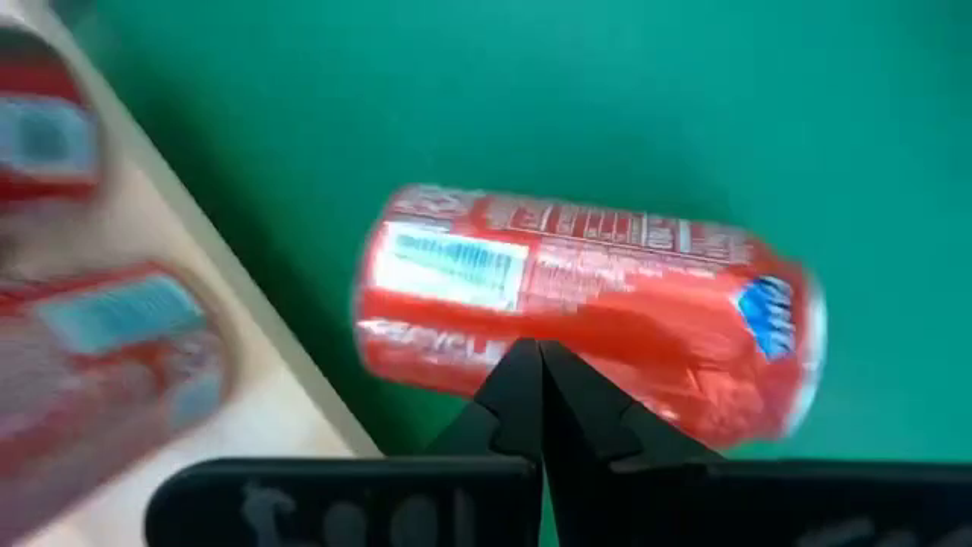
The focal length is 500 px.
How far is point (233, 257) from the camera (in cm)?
17.8
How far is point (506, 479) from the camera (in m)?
0.035
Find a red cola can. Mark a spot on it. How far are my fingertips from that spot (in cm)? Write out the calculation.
Where the fingertips would meet: at (540, 361), depth ~ 10.9 cm
Red cola can: at (665, 295), depth ~ 11.6 cm
Forward = object depth - fingertip depth = 11.6 - 10.9 = 0.7 cm
Right of the fingertips ~ 3.0 cm
Down from the fingertips ~ -1.4 cm
Distance = sqrt(forward**2 + right**2 + down**2) = sqrt(0.7**2 + 3.0**2 + (-1.4)**2) = 3.4 cm
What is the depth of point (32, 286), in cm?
13.7
